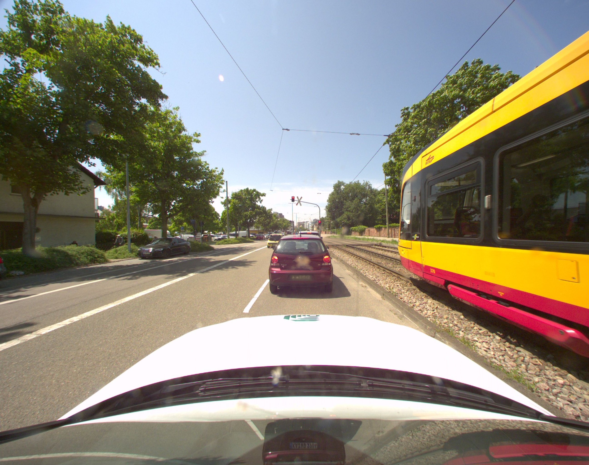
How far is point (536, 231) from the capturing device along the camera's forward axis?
2639 mm

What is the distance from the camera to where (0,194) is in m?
14.6

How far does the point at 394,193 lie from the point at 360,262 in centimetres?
481

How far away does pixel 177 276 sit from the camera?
7745 millimetres

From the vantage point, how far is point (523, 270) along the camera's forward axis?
264 cm

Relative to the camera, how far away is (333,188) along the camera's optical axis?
7516 centimetres

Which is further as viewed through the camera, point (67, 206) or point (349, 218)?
point (349, 218)

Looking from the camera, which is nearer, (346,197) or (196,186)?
(196,186)

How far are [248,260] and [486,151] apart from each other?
1109 cm

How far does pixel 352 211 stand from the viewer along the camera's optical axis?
69600 millimetres

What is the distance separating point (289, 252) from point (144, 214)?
2723cm

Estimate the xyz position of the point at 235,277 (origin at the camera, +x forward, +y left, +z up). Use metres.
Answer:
(7.54, 2.16, -1.57)

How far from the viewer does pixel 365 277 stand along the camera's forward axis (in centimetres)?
691

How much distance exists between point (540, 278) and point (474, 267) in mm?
947

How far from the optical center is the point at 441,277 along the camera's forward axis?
4.24 meters

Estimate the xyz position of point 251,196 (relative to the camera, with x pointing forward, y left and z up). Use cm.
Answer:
(5183, 1099, 818)

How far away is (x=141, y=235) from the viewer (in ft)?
71.8

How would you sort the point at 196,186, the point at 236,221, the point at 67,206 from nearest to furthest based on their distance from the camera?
the point at 67,206, the point at 196,186, the point at 236,221

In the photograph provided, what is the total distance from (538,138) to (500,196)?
3.77 meters

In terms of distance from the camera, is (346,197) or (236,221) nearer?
(236,221)

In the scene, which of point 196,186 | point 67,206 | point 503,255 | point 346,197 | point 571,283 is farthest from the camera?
point 346,197

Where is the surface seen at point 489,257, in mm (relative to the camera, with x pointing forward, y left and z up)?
(3104, -2688, -368)

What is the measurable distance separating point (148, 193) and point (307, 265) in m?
18.4
